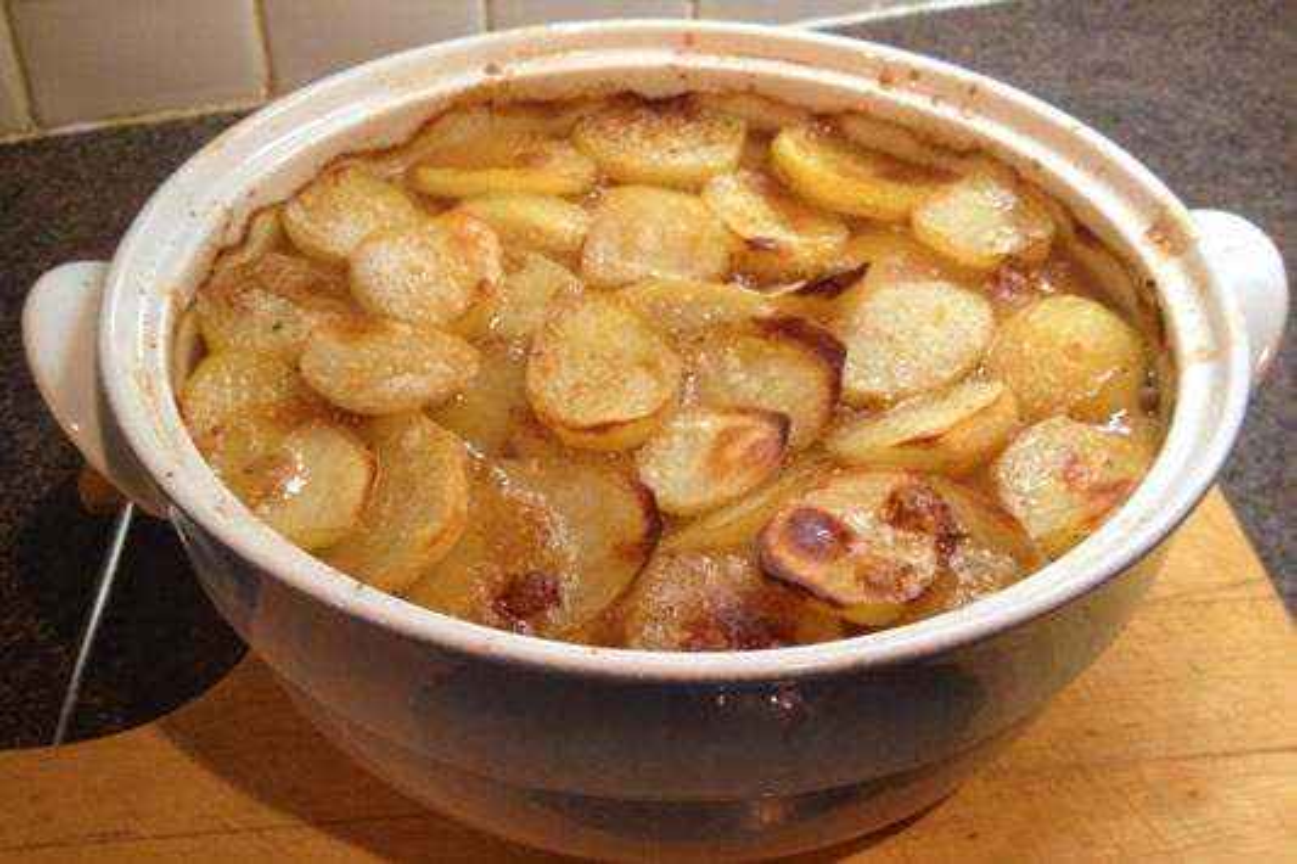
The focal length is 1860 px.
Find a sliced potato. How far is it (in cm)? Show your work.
Pixel: (862, 541)
Edge pixels: (760, 548), (955, 534)
Apparent size = √((955 - 760)² + (548 - 534)²) = 196 px
True size ≈ 4.3 cm
Distance = focal length × true size / apparent size = 1860 × 4.3 / 196 = 40.8 cm
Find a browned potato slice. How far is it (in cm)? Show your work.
Pixel: (543, 548)
Edge pixels: (410, 599), (650, 505)
Apparent size = √((650 - 410)² + (599 - 505)²) = 258 px
True size ≈ 5.8 cm
Distance = focal length × true size / apparent size = 1860 × 5.8 / 258 = 41.8 cm
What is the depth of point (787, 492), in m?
0.431
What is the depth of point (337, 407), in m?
0.453
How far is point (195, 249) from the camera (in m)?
0.469
